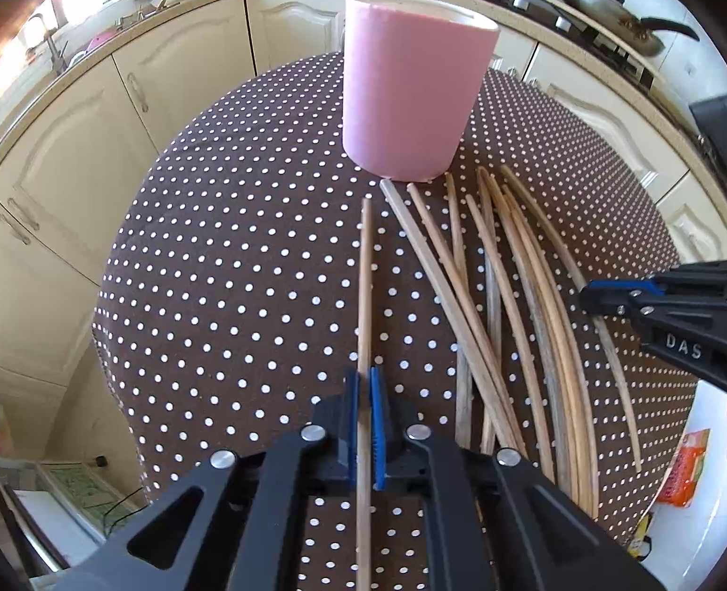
Prompt: What's the distance from my viewpoint to the pink cup at <415, 86>, in millimeters? Leave out the unit.
Response: 110

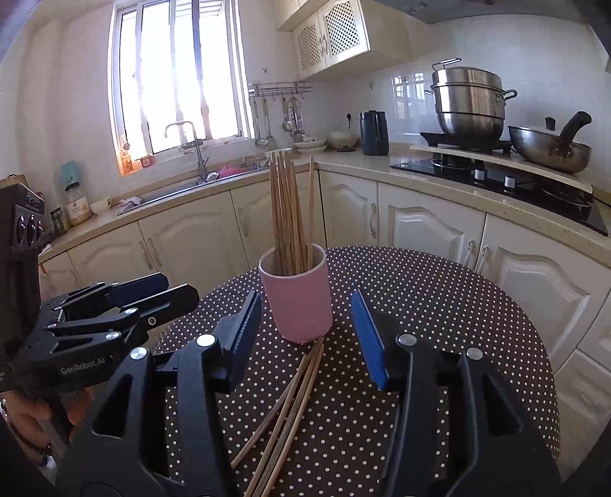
Prompt: What's the distance from my viewpoint to the spot at <230, 77>, in millimeters? Leave out the unit.
Response: 1298

